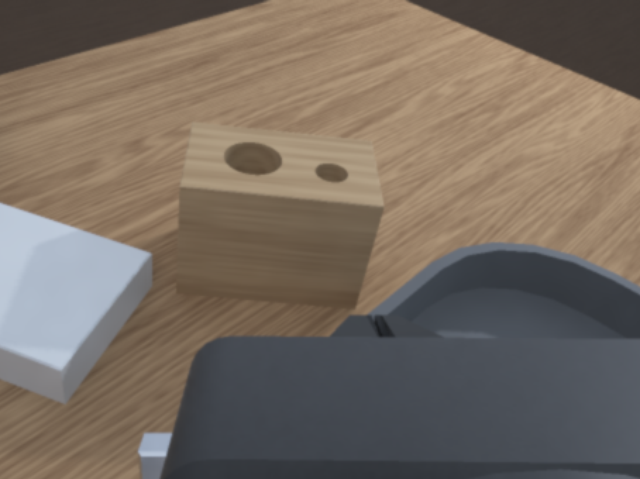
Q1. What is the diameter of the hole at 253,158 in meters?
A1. 0.027 meters.

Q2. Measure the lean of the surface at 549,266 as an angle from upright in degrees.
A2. 0 deg.

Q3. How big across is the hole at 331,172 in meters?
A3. 0.015 meters.

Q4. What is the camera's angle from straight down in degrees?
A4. 51 deg.

